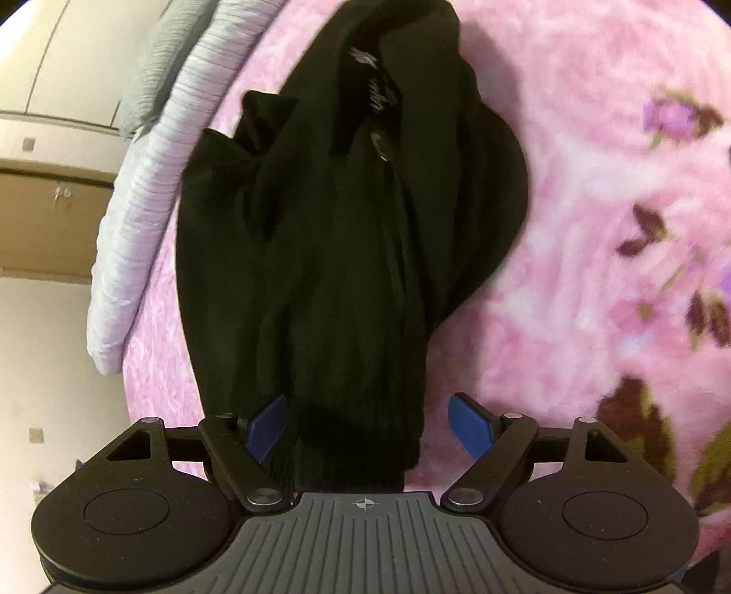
how far away is the surface at [546, 151] from the surface at [447, 67]
Round it. Tell me briefly.
0.07 m or so.
Tell me the distance between the camera and the surface at [447, 67]. Round it. Tell me briefly.
Estimated at 0.12 m.
Please report the distance between the lens and the surface at [203, 87]. Round it. Answer in a sentence.
The depth is 0.49 m.
The surface at [631, 407] and the surface at [549, 240]: which is further from the camera? Answer in a sentence.
The surface at [549, 240] lies farther out.
